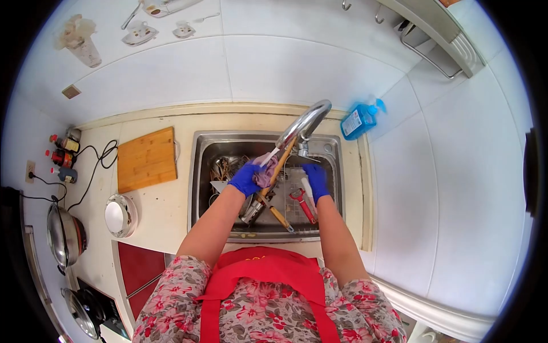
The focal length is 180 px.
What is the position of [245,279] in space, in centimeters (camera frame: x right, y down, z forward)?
(-3.7, 16.7, 23.9)

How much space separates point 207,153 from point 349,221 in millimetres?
668

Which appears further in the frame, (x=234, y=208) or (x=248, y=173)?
(x=248, y=173)

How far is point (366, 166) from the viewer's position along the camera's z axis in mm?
671

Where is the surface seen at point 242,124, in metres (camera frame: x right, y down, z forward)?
(-0.110, -0.198, 0.693)

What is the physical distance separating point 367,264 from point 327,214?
0.392 meters

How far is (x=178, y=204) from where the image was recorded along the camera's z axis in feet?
1.975

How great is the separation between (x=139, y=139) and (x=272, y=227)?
0.738 m

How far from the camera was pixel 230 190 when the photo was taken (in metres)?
0.423

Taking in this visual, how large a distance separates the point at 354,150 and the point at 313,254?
0.471 m

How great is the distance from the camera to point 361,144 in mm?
710

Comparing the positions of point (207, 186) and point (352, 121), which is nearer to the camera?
point (352, 121)

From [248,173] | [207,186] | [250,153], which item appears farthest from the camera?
[250,153]

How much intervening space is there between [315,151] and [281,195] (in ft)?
0.898

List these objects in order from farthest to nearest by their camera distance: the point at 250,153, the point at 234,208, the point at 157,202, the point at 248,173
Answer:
the point at 250,153 → the point at 157,202 → the point at 248,173 → the point at 234,208

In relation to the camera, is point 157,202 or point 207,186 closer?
point 157,202

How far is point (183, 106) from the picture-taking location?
60.9 cm

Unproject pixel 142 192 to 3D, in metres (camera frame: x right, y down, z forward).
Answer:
(-0.535, 0.079, 0.598)

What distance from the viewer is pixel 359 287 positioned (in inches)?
9.28

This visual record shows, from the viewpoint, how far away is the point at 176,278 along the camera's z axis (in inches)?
8.76

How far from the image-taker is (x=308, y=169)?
1.816ft

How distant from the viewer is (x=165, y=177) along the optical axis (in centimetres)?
61.0

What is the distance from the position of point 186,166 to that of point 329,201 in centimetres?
52.7
